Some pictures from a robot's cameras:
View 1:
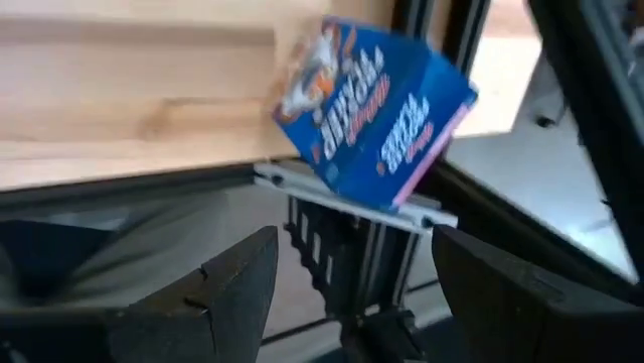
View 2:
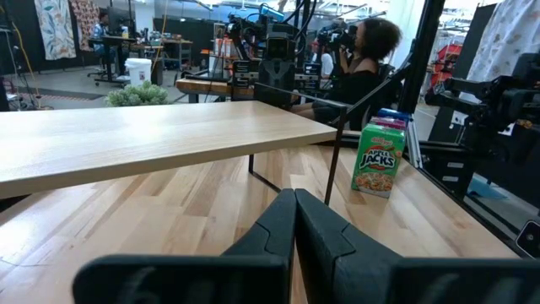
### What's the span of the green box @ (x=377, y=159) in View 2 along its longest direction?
5.1 inches.

